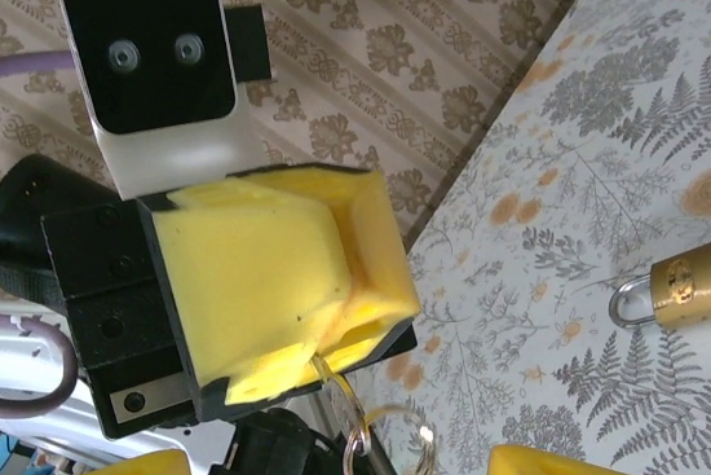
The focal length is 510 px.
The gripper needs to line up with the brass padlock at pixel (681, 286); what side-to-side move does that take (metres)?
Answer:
To line the gripper up with the brass padlock at pixel (681, 286), it needs to move 0.209 metres right.
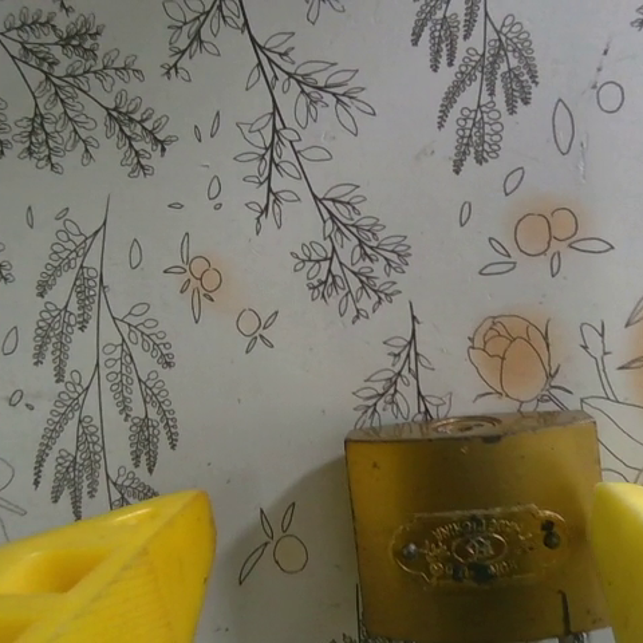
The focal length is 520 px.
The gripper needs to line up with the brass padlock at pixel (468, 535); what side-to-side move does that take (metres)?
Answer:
To line the gripper up with the brass padlock at pixel (468, 535), it needs to move 0.012 metres right.
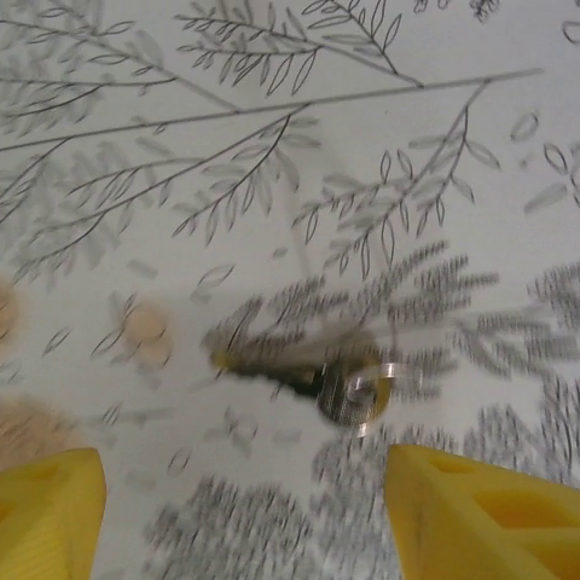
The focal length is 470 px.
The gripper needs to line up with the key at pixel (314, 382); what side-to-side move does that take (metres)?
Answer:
To line the gripper up with the key at pixel (314, 382), it needs to move 0.018 metres right.
